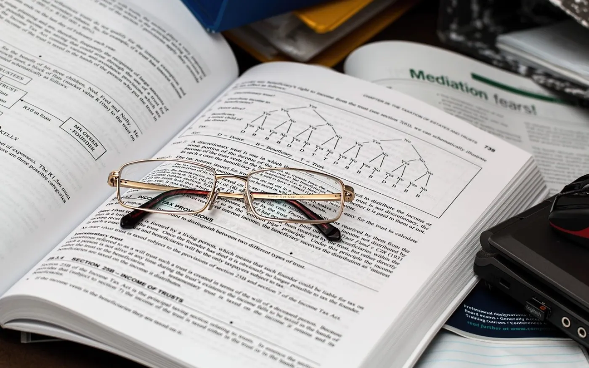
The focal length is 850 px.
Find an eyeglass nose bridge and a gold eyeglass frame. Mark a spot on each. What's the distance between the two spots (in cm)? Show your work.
Eyeglass nose bridge: pixel (243, 191), depth ≈ 46.4 cm
Gold eyeglass frame: pixel (237, 196), depth ≈ 45.9 cm
Gap in the image plane ≈ 0.4 cm
Depth gap = 46.4 - 45.9 = 0.5 cm
Total distance = √(gap in the image plane² + depth gap²) = √(0.4² + 0.5²) = 0.6 cm
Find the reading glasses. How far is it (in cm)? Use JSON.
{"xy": [256, 192], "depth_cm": 46.3}
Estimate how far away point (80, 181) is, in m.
0.477
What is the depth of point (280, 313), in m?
0.414
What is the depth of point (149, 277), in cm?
42.0
